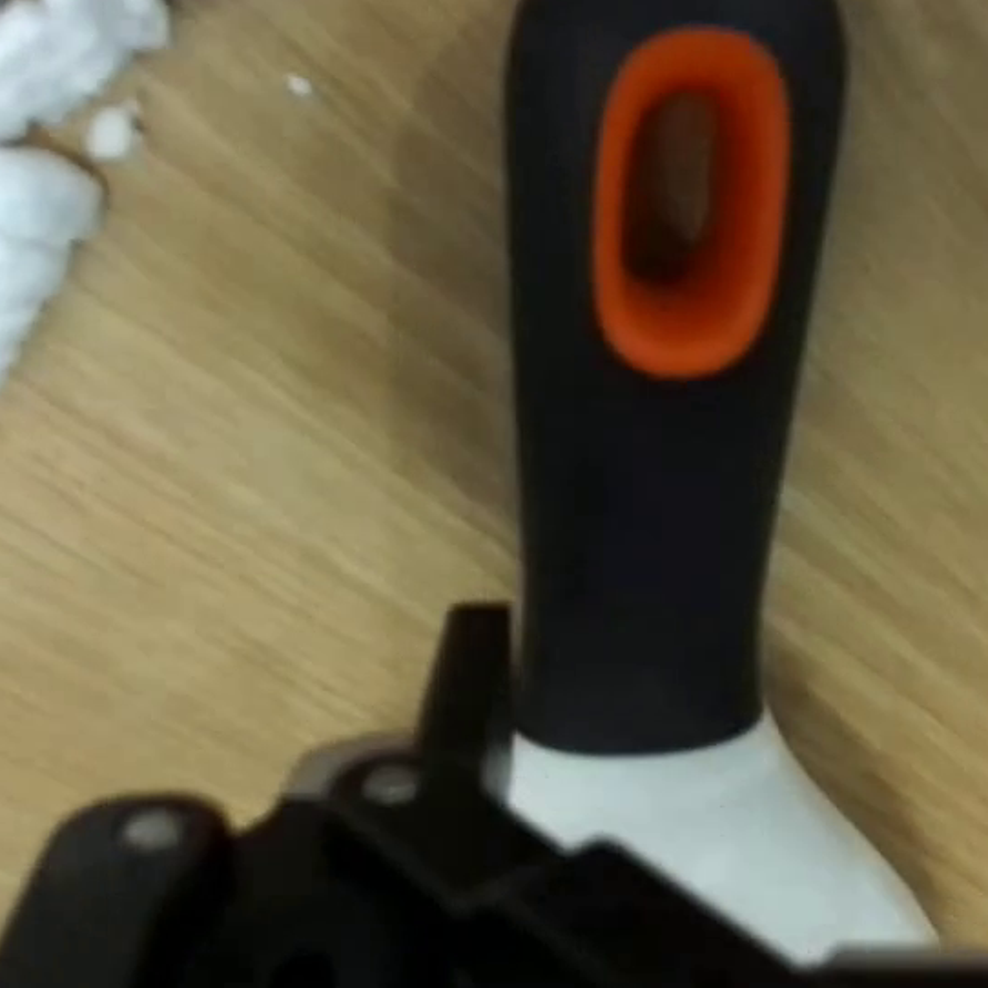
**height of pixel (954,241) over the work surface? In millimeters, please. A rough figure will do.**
It's 0 mm up.

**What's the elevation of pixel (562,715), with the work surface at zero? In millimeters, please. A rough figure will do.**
Its height is 20 mm.

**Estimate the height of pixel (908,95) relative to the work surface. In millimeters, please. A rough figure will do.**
Its height is 0 mm.

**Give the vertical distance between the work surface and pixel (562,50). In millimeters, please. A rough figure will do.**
Its height is 20 mm.

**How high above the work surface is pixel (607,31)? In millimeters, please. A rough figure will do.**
Its height is 21 mm.

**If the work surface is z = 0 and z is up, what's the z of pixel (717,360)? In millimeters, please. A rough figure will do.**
Its height is 24 mm.

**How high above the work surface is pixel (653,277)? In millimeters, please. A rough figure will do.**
Its height is 15 mm.

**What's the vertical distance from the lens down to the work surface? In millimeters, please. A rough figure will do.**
It's 152 mm up.

